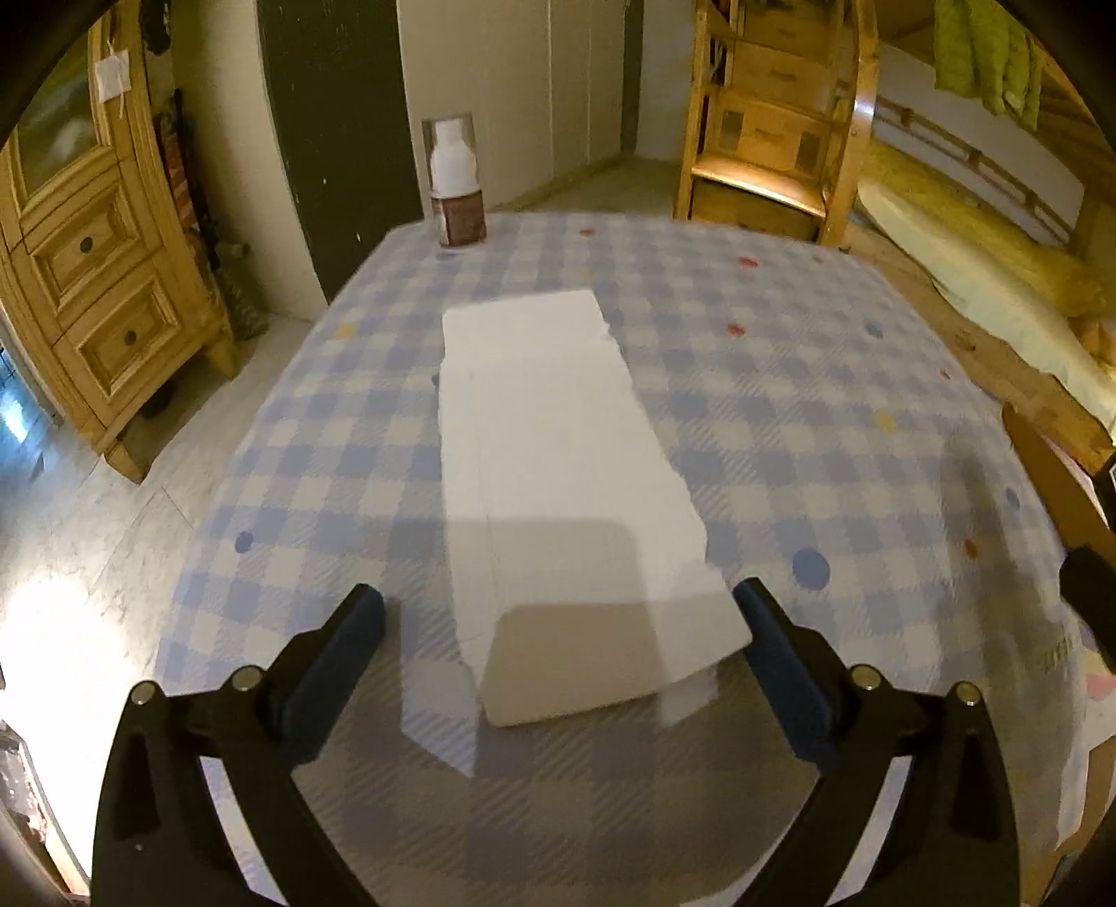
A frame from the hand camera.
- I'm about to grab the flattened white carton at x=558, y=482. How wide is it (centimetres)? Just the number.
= 8.0
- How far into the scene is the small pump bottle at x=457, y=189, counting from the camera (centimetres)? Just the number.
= 22.1
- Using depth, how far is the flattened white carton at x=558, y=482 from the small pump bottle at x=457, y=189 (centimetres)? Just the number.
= 20.6
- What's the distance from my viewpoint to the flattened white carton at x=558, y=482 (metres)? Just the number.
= 0.141
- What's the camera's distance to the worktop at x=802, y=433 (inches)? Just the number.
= 6.1
